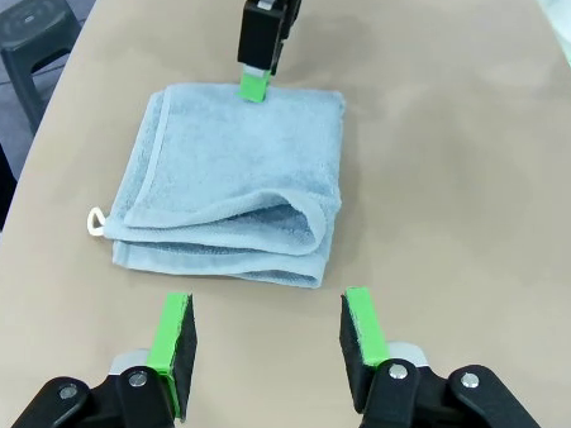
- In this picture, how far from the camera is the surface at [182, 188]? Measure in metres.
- About 0.379 m.
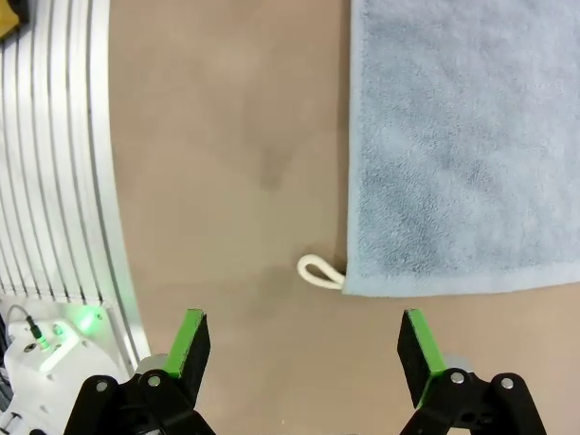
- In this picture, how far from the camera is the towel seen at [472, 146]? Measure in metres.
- About 0.186 m.
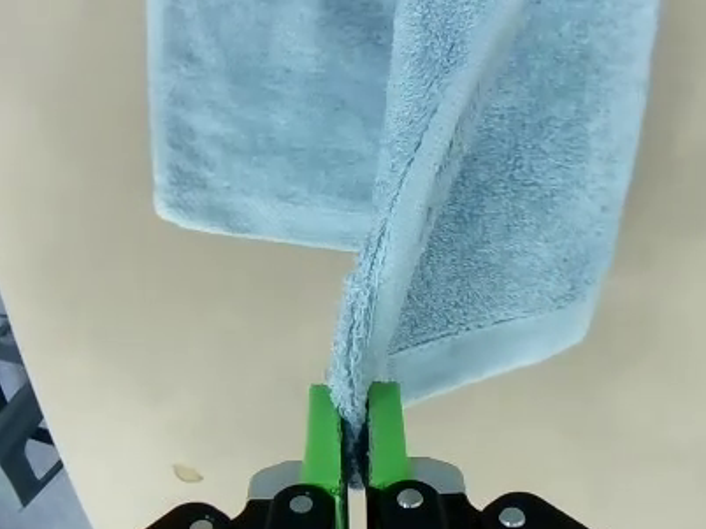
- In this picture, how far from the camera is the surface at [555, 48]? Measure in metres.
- About 0.190 m.
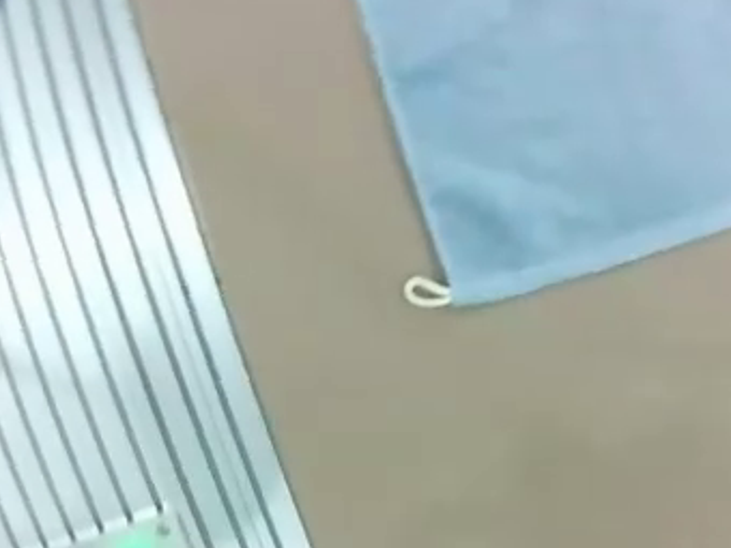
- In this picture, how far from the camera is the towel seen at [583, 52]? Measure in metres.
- About 0.542 m.
